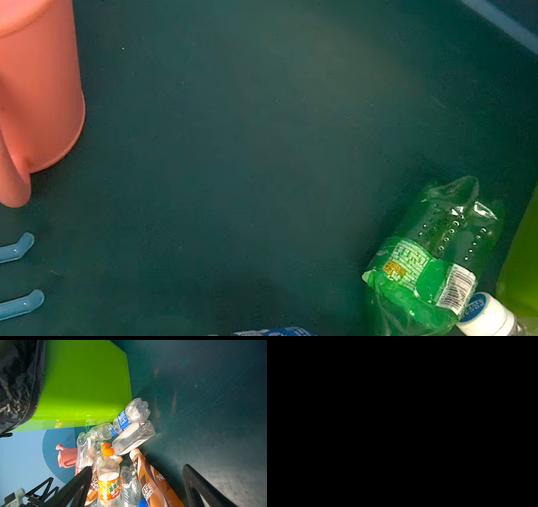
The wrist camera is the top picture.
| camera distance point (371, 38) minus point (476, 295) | 116 mm |
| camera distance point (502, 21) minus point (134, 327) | 247 mm |
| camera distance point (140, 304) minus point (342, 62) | -145 mm |
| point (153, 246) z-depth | 253 mm |
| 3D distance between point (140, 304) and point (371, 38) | 308 mm |
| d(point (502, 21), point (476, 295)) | 306 mm |
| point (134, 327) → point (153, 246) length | 50 mm |
